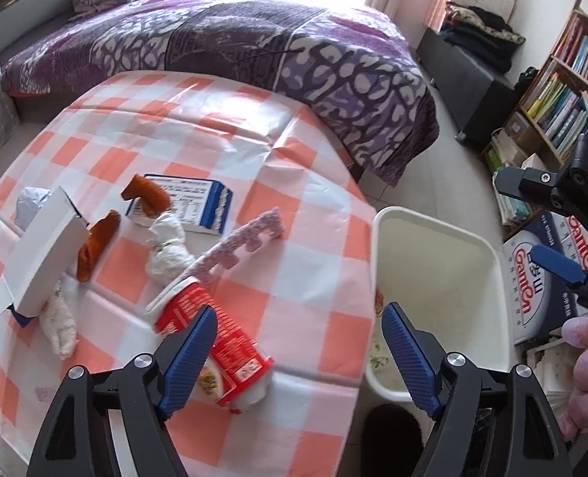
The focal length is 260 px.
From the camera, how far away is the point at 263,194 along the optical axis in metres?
0.279

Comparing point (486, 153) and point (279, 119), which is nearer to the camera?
point (279, 119)

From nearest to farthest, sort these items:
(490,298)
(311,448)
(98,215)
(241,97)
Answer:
(311,448) → (98,215) → (490,298) → (241,97)

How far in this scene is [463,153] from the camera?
96.0 centimetres

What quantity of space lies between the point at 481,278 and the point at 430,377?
1.155 feet

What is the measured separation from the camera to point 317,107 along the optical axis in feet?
1.460

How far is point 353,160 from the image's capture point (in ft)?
1.671

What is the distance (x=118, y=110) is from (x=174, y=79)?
13.7cm

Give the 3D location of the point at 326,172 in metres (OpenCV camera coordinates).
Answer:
(0.044, -0.090, 0.342)

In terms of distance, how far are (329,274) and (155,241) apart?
16.2cm

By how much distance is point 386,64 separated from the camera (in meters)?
0.389

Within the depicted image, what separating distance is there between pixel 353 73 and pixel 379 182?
1.247ft

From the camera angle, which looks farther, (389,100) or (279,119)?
(389,100)

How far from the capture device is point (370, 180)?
0.720 metres

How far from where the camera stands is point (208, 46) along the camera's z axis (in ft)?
1.292

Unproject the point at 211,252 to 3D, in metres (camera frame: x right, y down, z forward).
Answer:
(-0.070, 0.011, 0.210)

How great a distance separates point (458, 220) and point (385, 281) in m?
0.469

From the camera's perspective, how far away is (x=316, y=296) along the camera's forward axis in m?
0.233

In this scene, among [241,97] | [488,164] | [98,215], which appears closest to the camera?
[98,215]

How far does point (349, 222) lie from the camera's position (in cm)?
27.8

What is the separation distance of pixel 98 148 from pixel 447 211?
90.1 cm

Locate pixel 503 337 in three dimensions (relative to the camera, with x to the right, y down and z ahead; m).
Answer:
(0.279, 0.132, 0.241)
